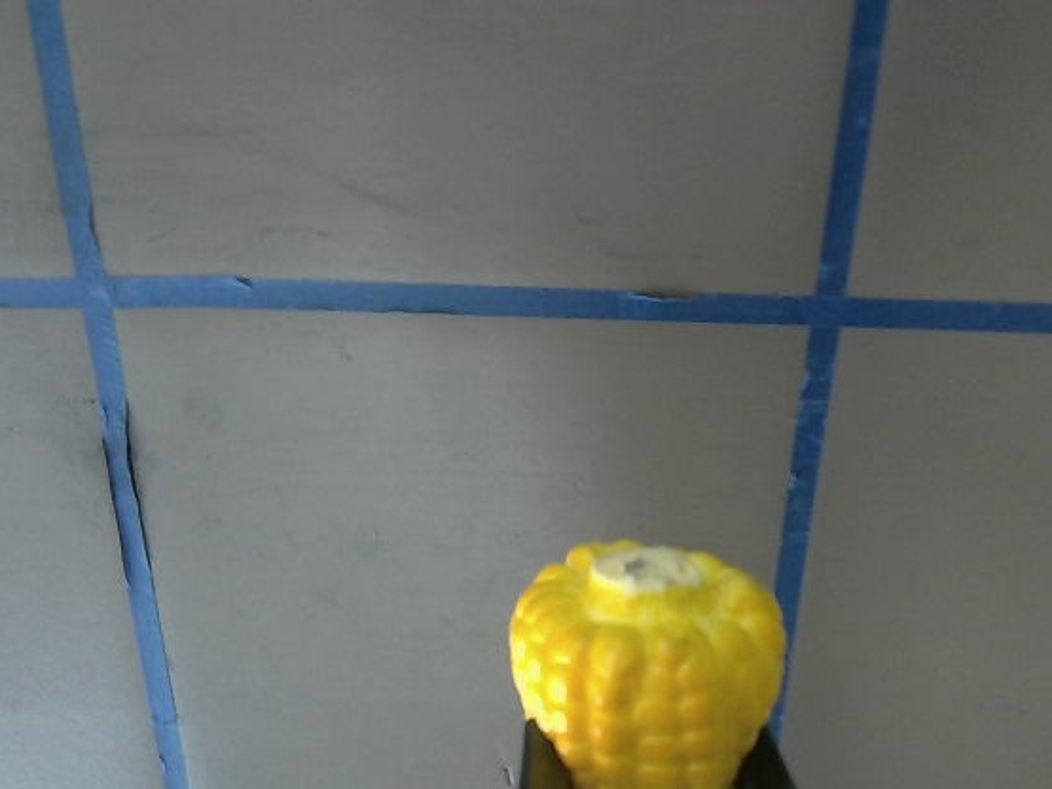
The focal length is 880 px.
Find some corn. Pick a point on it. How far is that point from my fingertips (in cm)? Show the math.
Where the fingertips would meet: pixel (643, 773), depth: about 16.0 cm
Corn: pixel (649, 649), depth: about 13.6 cm
Forward = object depth - fingertip depth = 13.6 - 16.0 = -2.4 cm
Right of the fingertips: about -0.1 cm
Down from the fingertips: about -2.8 cm
Straight-line distance = sqrt(forward^2 + right^2 + down^2) = sqrt((-2.4)^2 + (-0.1)^2 + (-2.8)^2) = 3.7 cm
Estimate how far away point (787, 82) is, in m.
0.259
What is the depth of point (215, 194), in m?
0.275
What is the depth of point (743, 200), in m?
0.271
